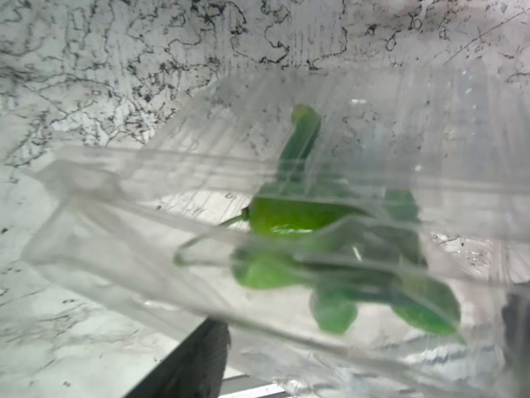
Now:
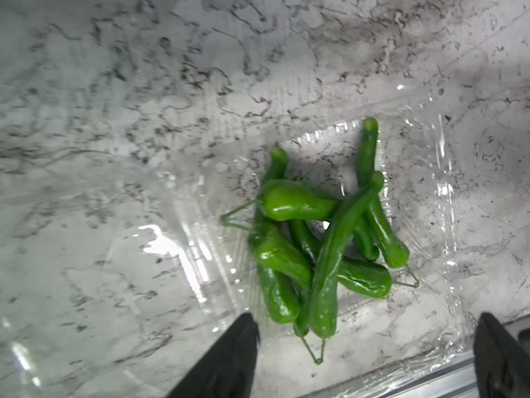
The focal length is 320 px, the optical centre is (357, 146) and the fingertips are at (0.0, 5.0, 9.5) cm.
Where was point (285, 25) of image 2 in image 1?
out of view
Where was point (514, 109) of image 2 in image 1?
out of view
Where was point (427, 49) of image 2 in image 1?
[469, 8]
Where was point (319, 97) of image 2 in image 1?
[342, 50]
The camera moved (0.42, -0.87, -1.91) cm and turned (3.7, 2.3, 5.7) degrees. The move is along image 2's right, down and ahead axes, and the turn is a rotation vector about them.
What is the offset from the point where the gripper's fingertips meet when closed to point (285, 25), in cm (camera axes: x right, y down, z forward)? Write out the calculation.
Match in image 1: out of view, so can't triangulate
Depth by eye ≈ 18.3 cm
Right of the camera ≈ -4.1 cm
Down from the camera ≈ -6.5 cm
Offset = (right, down, depth) - fingertips = (-4.1, -6.5, 18.3) - (0.0, 5.0, 9.5) = (-4.1, -11.5, 8.8) cm
Between the fingers? no
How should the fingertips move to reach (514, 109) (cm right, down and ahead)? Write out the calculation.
Match in image 1: out of view, so can't triangulate
Depth by eye ≈ 25.1 cm
Right of the camera ≈ 12.3 cm
Down from the camera ≈ -2.7 cm
Offset = (right, down, depth) - fingertips = (12.3, -2.7, 25.1) - (0.0, 5.0, 9.5) = (12.3, -7.7, 15.6) cm
Between the fingers? no
